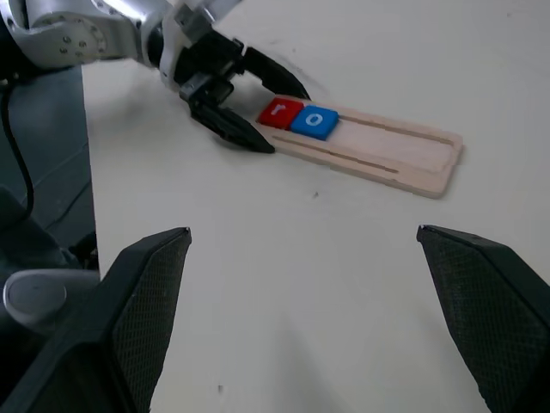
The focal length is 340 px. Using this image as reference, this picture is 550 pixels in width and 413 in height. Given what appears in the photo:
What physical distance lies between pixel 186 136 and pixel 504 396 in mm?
301

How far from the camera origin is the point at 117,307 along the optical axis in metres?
0.060

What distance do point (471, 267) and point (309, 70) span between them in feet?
1.004

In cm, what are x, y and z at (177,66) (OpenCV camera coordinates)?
(-7.9, -12.0, 28.6)

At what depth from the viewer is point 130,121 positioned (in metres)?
0.355

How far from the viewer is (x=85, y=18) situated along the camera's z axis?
0.917ft

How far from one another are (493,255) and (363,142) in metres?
0.206

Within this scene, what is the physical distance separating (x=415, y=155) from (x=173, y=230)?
0.684 ft

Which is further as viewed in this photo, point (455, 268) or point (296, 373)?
point (296, 373)

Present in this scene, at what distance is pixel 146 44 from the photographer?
0.301m

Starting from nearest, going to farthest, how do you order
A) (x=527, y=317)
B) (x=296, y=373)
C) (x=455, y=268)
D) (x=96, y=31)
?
(x=527, y=317) → (x=455, y=268) → (x=296, y=373) → (x=96, y=31)

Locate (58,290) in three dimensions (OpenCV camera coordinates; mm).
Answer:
(-259, 101, 409)

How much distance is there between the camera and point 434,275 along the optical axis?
9.7 centimetres

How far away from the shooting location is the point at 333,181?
25.3cm

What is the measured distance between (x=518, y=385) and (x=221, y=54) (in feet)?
0.979

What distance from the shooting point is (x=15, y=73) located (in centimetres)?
30.6

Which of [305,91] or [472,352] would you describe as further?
[305,91]

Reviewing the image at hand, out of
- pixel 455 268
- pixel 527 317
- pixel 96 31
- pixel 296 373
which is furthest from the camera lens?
pixel 96 31

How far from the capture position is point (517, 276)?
0.220ft

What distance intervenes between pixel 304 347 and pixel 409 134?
17.9cm

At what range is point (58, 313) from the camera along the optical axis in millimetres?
400

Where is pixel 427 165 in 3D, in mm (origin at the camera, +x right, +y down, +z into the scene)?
(113, -30, 241)

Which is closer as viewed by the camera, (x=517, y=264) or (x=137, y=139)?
(x=517, y=264)
